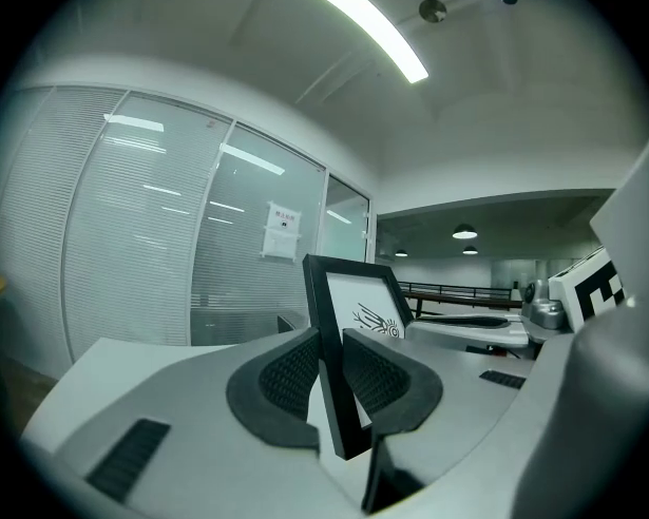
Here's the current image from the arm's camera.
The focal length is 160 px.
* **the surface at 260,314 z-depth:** 1.3 m
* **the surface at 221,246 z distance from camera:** 1.1 m
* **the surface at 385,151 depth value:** 2.5 m
